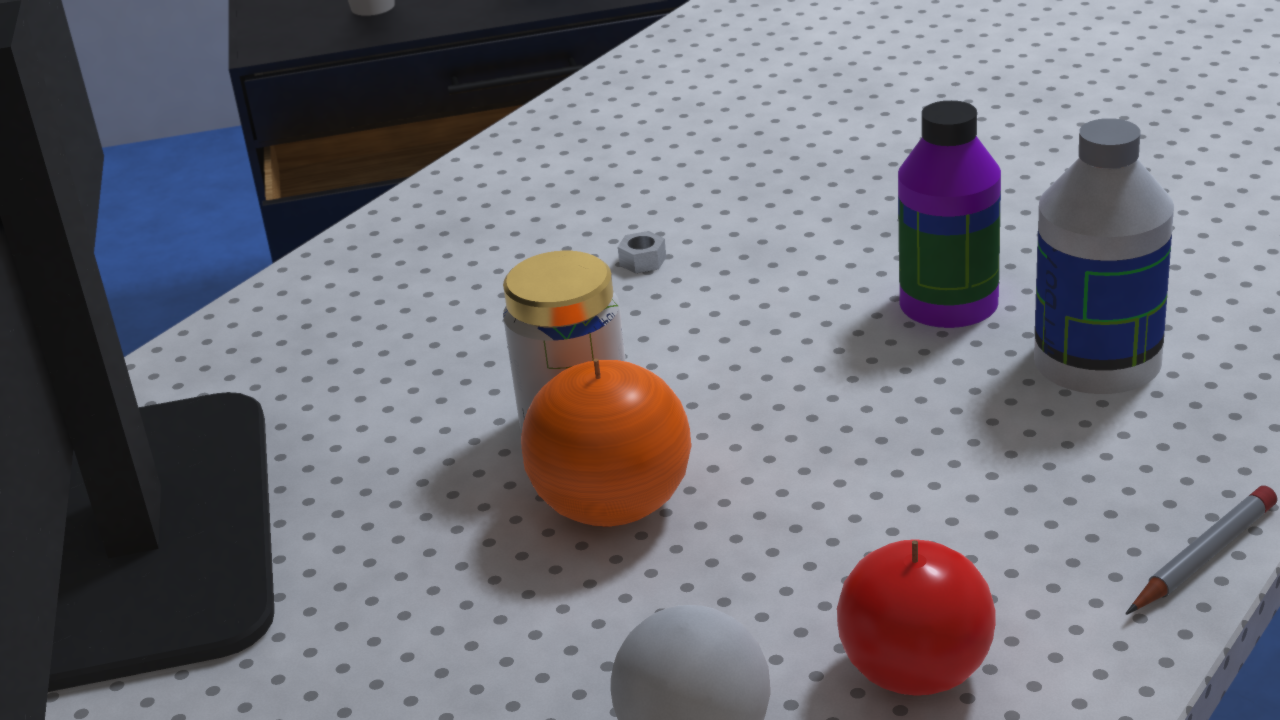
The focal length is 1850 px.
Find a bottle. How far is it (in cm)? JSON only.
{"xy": [1103, 266], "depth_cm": 93.7}
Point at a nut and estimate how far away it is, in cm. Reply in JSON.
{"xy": [642, 252], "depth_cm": 112.2}
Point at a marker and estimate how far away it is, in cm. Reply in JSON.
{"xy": [1206, 546], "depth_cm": 85.2}
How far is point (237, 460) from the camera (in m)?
0.98
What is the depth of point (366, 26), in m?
2.28
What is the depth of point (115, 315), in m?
2.73
